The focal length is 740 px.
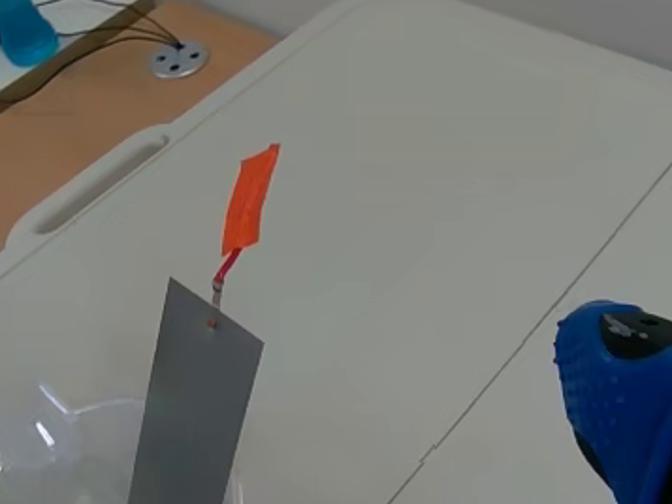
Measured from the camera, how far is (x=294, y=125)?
469mm

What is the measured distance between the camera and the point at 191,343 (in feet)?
0.743

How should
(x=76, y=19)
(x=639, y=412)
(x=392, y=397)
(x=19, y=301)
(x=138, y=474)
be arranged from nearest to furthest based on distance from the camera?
(x=639, y=412)
(x=138, y=474)
(x=392, y=397)
(x=19, y=301)
(x=76, y=19)

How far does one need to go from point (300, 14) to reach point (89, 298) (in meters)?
0.576

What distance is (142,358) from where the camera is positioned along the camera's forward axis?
1.198 ft

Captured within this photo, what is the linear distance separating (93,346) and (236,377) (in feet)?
0.608

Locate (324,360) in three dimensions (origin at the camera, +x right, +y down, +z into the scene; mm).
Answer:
(-6, 52, 353)

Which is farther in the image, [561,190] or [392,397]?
[561,190]

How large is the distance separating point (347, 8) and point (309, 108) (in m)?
0.109

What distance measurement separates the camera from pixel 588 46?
0.484 m

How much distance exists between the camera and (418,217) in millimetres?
407

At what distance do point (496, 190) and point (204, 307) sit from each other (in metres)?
0.236

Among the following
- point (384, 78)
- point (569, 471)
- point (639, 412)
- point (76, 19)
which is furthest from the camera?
point (76, 19)

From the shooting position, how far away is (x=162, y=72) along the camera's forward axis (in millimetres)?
916

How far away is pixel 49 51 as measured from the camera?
3.138ft

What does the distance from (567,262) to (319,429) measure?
0.153 m

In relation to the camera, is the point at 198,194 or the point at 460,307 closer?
the point at 460,307

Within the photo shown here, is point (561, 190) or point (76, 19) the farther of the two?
point (76, 19)

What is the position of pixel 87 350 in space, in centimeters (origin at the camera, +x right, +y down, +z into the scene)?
(-12.7, 5.1, 37.1)

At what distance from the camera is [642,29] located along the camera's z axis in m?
0.600

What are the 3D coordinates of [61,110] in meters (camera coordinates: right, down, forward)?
(-0.330, -0.170, 0.892)

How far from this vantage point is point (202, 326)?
8.75 inches

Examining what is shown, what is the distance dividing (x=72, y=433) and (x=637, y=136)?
0.344m
